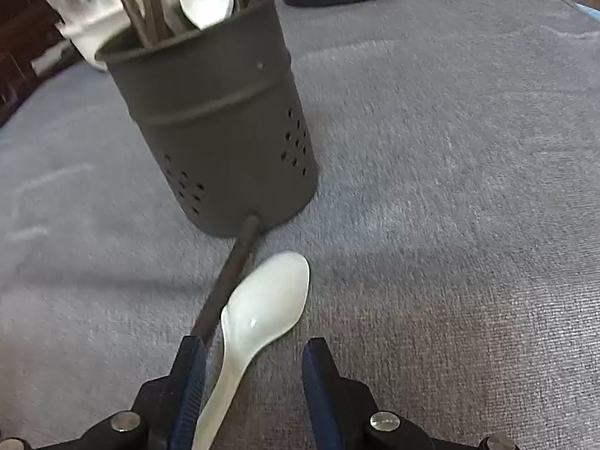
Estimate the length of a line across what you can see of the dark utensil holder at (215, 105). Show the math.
Physical size: about 6.7 cm
Edges: (146, 141), (300, 103)
Apparent size = sqrt((300 - 146)^2 + (141 - 103)^2) = 159 px
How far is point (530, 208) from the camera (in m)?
0.148
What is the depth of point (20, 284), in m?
0.219
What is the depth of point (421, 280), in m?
0.145
